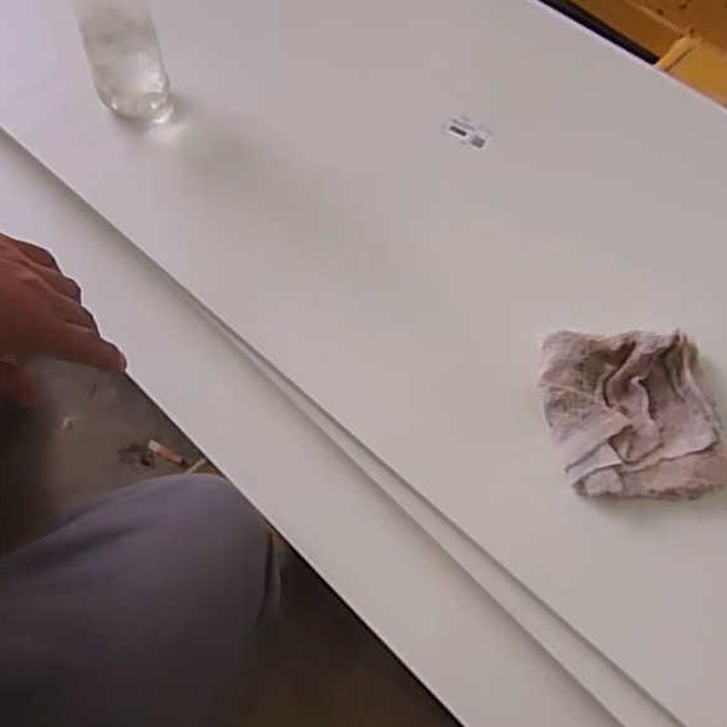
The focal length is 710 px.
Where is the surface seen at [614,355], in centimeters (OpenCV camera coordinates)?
(23.5, -0.7, 69.8)

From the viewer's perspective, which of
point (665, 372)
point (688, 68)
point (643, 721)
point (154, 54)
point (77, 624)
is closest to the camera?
point (77, 624)

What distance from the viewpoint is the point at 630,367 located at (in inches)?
27.33

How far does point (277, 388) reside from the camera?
2.304 feet

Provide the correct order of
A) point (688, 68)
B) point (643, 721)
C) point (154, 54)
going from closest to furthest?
point (643, 721) < point (154, 54) < point (688, 68)

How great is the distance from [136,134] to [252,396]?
35.5 centimetres

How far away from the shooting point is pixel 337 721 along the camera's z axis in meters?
0.720

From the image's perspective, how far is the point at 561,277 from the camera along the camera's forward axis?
39.34 inches

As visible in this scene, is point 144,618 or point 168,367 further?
point 168,367

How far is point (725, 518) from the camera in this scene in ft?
2.193

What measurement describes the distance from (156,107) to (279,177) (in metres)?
0.171

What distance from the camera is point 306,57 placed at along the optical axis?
1249 mm

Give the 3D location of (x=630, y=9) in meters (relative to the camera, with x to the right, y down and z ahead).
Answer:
(0.388, -0.521, 1.079)

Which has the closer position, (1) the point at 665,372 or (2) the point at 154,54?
(1) the point at 665,372

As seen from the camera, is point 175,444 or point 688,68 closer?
point 175,444

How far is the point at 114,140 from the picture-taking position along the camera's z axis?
80.0 cm

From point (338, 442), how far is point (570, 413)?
21.7cm

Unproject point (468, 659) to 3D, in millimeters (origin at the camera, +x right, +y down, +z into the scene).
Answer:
(92, 268, 655)

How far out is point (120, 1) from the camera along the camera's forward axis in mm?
709

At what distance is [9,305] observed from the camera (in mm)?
384

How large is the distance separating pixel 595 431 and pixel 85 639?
46.0cm

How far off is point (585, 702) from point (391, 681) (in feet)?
0.639

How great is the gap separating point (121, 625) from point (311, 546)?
0.222 m
